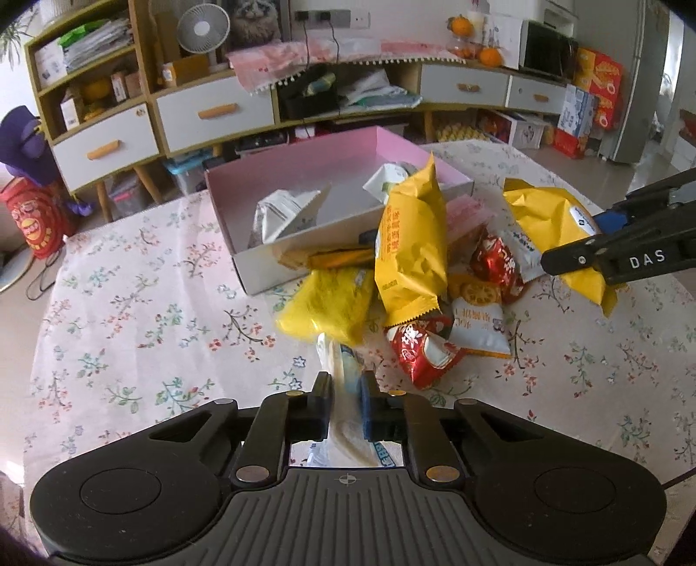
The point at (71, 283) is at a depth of 11.5 in.
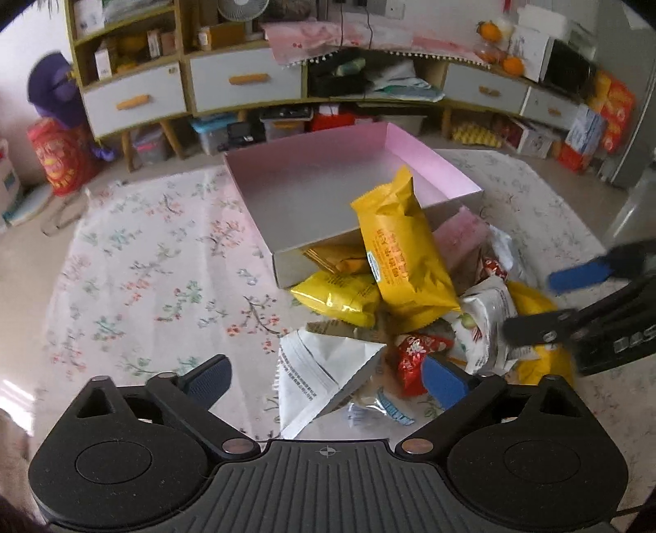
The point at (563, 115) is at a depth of 42.1 in.
